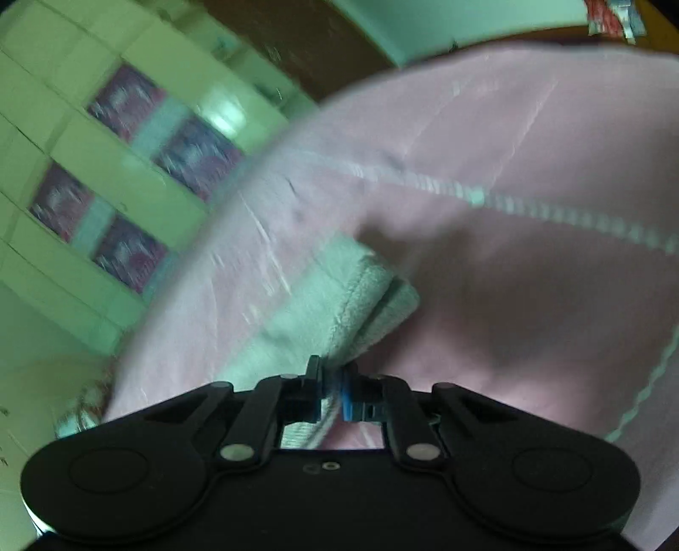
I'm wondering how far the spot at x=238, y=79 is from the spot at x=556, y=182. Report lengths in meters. It's about 2.03 meters.
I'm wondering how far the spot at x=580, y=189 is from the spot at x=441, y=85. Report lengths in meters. It's about 0.30 meters.
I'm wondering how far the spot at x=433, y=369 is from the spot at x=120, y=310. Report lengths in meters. It's about 2.27 meters.
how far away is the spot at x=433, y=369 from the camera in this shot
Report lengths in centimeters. The camera is 17 centimeters from the spot at x=433, y=369.
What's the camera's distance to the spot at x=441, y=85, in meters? I'd say 0.35 meters.
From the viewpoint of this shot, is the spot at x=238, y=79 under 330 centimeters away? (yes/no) yes
